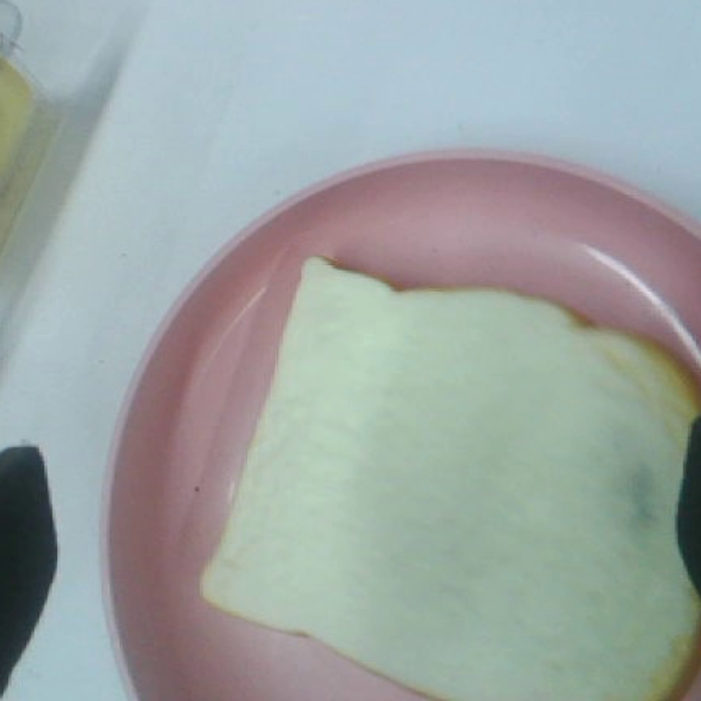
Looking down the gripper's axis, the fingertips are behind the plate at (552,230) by 0.144 m.
